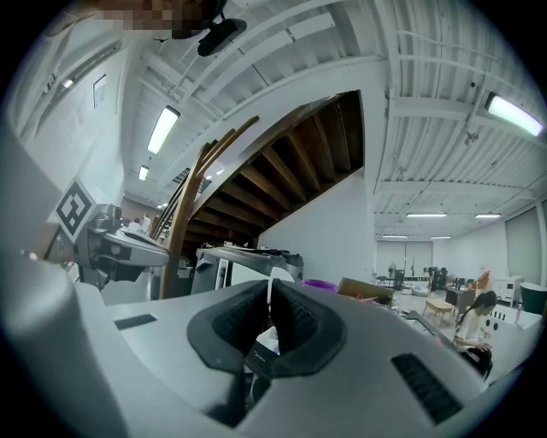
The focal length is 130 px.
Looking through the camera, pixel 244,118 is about 1.17 m away.
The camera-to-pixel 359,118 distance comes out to 1.06 m.
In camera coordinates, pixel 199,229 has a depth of 1.70 m.
